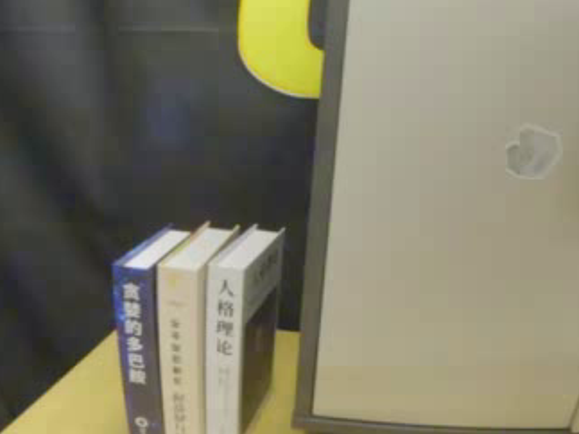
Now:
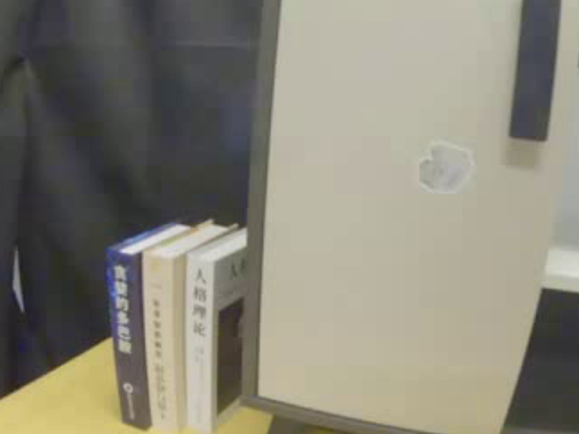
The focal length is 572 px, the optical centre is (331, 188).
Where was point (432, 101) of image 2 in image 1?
[521, 85]
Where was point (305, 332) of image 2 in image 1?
[372, 335]
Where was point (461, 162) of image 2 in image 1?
[549, 146]
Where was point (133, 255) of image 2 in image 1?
[145, 270]
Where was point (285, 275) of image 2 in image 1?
[349, 275]
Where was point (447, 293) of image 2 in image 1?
[529, 286]
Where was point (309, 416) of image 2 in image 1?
[366, 430]
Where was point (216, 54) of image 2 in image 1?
[178, 41]
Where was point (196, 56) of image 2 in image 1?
[156, 43]
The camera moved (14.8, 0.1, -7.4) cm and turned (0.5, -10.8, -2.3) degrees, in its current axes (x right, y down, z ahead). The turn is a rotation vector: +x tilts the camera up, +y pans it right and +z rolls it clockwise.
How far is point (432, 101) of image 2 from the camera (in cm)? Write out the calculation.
Match in image 1: (521, 85)
Lens distortion: too large to triangulate
Depth: about 47.0 cm
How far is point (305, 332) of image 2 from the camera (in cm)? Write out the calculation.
Match in image 1: (372, 335)
Lens distortion: too large to triangulate
Depth: about 54.5 cm
